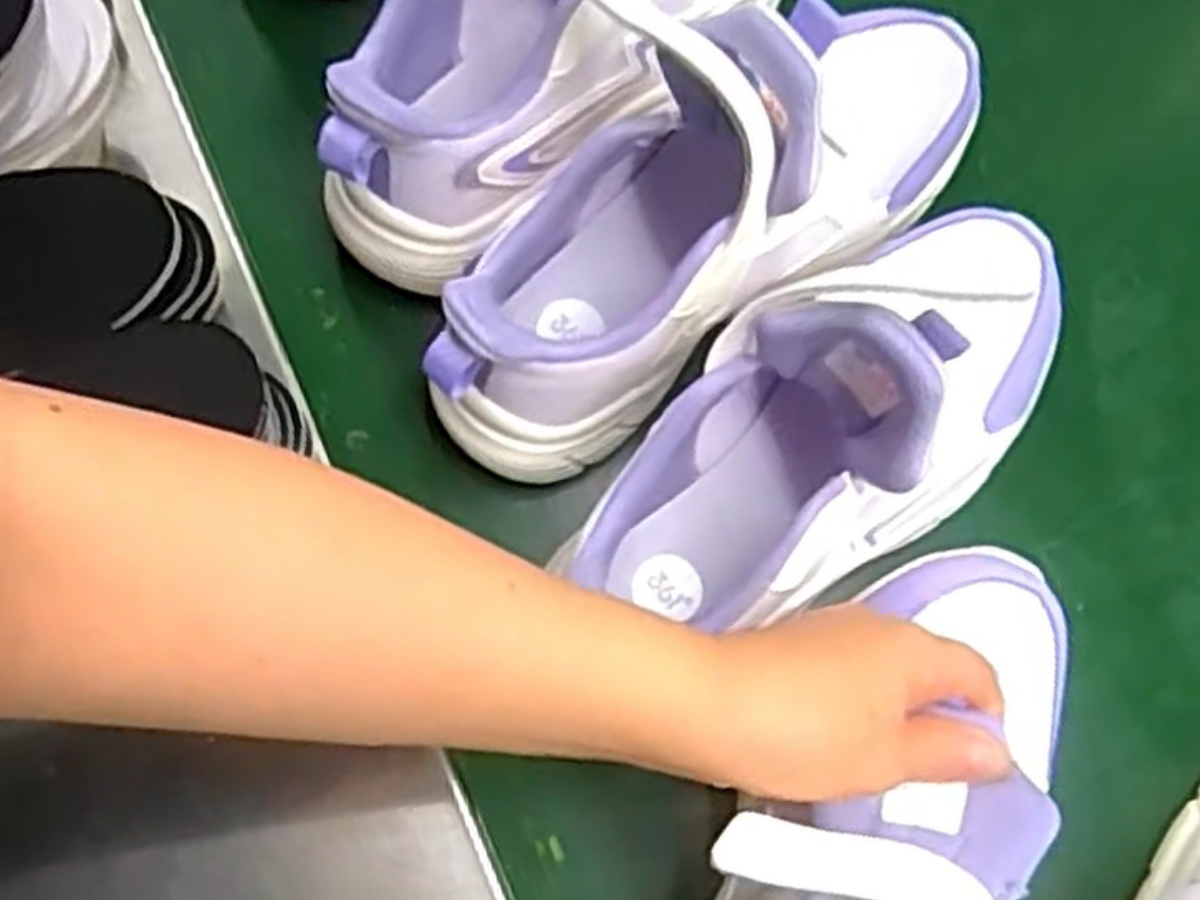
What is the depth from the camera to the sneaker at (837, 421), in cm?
41.6
